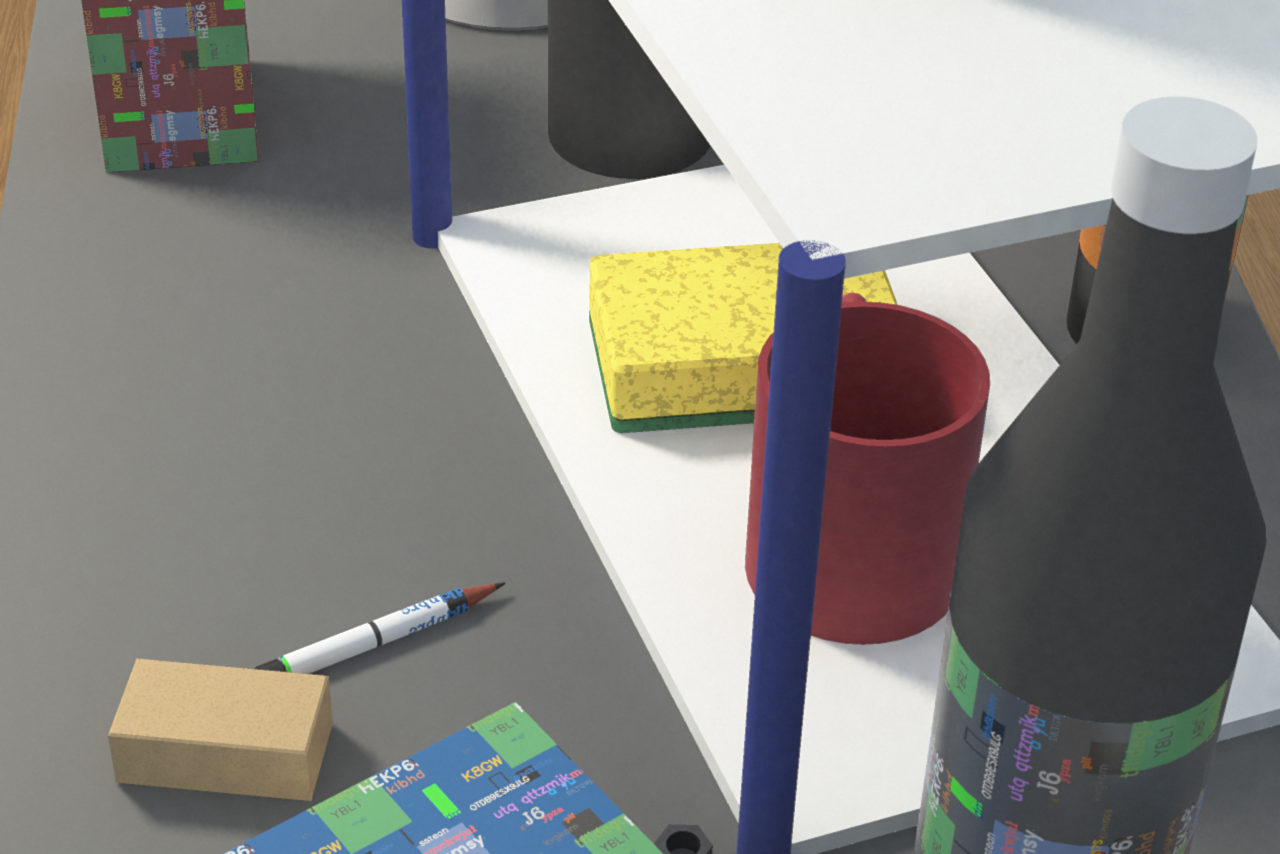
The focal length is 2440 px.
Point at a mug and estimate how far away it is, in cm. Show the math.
Location: (887, 482)
Endpoints: (888, 641), (919, 310)
Apparent size = √((919 − 888)² + (641 − 310)²) = 332 px
Actual size ≈ 11.3 cm
Distance from the camera = focal length × actual size / apparent size = 2440 × 11.3 / 332 = 83.0 cm
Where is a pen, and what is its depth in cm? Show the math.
Location: (380, 631)
Endpoints: (277, 671), (505, 583)
Apparent size = √((505 − 277)² + (671 − 583)²) = 244 px
Actual size ≈ 8.7 cm
Distance from the camera = focal length × actual size / apparent size = 2440 × 8.7 / 244 = 87.0 cm
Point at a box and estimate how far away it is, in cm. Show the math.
Location: (221, 729)
Endpoints: (114, 719), (327, 739)
Apparent size = √((327 − 114)² + (739 − 719)²) = 214 px
Actual size ≈ 6.8 cm
Distance from the camera = focal length × actual size / apparent size = 2440 × 6.8 / 214 = 77.5 cm
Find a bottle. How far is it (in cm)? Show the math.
Location: (1109, 539)
Endpoints: (978, 464), (1258, 505)
Apparent size = √((1258 − 978)² + (505 − 464)²) = 283 px
Actual size ≈ 6.9 cm
Distance from the camera = focal length × actual size / apparent size = 2440 × 6.9 / 283 = 59.5 cm
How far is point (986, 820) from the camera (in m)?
0.65
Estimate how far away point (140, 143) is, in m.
1.05
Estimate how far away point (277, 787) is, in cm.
78.0
